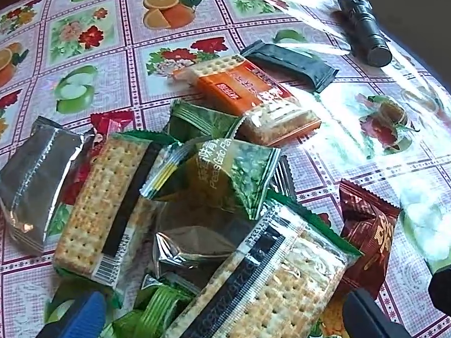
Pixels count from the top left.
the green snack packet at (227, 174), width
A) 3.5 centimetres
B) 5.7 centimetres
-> A) 3.5 centimetres
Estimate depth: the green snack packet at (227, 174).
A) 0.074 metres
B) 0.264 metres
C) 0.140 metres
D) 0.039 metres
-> C) 0.140 metres
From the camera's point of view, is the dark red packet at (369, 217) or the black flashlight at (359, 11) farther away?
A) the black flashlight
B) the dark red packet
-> A) the black flashlight
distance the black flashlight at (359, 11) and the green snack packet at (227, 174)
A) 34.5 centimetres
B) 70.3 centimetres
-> A) 34.5 centimetres
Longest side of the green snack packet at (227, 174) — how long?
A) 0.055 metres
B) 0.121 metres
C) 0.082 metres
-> A) 0.055 metres
